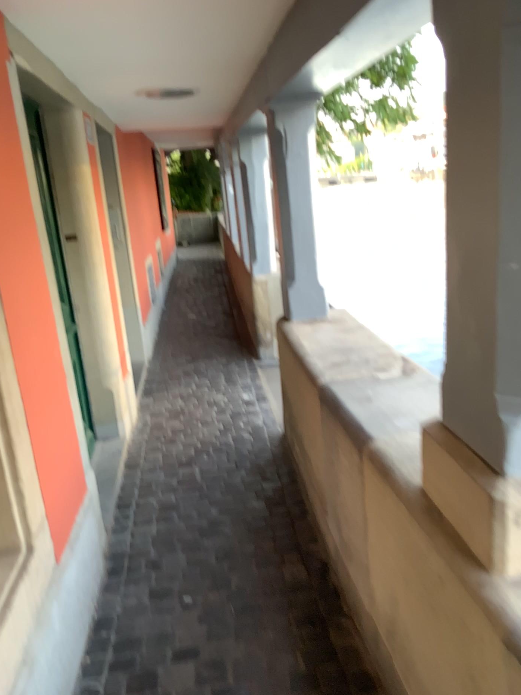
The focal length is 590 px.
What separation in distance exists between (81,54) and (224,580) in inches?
88.3

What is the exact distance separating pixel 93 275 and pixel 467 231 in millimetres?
2802

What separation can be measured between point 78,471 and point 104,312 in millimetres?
1513

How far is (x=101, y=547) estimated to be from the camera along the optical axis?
2.42 m

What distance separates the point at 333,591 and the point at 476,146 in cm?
173

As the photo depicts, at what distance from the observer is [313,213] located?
11.9ft

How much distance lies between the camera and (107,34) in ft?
7.47

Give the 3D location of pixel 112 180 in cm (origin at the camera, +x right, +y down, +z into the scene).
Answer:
(-100, -112, 399)

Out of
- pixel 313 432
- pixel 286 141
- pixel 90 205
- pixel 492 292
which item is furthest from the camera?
pixel 90 205

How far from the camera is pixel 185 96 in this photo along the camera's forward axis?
363 cm

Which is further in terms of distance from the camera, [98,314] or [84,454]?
[98,314]

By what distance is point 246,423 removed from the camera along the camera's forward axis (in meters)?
3.85

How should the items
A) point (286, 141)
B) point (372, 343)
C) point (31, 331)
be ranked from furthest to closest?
point (286, 141)
point (372, 343)
point (31, 331)

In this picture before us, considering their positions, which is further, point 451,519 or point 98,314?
point 98,314

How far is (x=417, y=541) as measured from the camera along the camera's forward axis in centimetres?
133

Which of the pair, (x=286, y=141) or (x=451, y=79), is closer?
(x=451, y=79)

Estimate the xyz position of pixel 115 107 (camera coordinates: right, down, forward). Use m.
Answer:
(-0.95, -1.56, 3.87)

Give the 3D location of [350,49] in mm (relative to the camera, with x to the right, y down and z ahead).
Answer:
(274, -909, 1804)

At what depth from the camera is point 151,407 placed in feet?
14.0

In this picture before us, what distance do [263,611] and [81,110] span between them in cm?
293

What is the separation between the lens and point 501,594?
3.43 feet

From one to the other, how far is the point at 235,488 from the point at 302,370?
2.82 feet

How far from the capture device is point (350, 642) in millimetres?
1953
